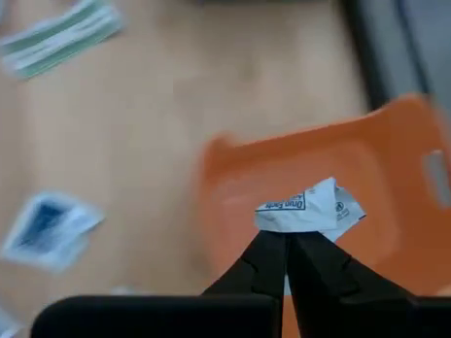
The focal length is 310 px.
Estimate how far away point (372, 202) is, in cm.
29.8
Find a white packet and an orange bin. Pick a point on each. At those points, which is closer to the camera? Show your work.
White packet: pixel (44, 244), depth ~ 20.9 cm
Orange bin: pixel (381, 151), depth ~ 29.3 cm
Comparison: 20.9 < 29.3
Closer: white packet
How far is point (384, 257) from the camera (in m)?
0.288
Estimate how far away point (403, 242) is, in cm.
28.7
